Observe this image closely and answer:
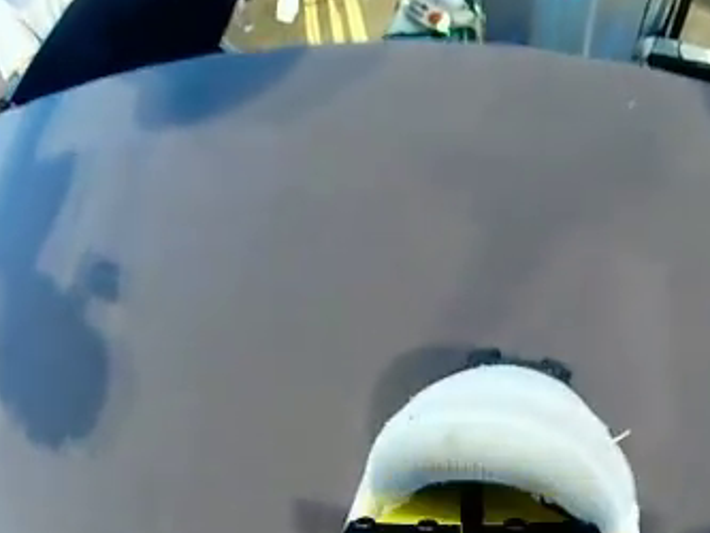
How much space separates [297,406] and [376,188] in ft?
0.367

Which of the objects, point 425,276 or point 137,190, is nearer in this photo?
point 425,276

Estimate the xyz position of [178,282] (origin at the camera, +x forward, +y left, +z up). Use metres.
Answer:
(0.244, 0.102, -0.007)

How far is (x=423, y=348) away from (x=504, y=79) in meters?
0.160

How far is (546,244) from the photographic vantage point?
0.189m

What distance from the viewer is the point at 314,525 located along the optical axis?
0.567 ft

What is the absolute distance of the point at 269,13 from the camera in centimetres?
167.4

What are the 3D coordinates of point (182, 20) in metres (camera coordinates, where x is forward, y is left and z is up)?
(0.665, 0.328, 0.422)

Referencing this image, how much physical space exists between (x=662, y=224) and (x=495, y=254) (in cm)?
8.3

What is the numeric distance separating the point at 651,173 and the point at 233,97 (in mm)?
266

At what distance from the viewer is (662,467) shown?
5.38 inches

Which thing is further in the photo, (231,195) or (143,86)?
(143,86)

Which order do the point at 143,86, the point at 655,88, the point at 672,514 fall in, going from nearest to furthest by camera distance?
the point at 672,514, the point at 655,88, the point at 143,86

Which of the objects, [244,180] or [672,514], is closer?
[672,514]

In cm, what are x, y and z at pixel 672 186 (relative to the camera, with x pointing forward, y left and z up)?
(18.0, -15.3, 4.4)

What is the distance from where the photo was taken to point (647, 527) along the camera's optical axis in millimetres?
129

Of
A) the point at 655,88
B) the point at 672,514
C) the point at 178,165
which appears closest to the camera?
the point at 672,514

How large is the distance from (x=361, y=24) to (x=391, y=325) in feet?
5.068

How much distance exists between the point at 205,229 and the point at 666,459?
25.9 cm

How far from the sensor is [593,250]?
181mm

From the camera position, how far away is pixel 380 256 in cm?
21.1

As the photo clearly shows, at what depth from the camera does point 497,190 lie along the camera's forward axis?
0.679ft

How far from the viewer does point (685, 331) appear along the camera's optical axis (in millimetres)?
154
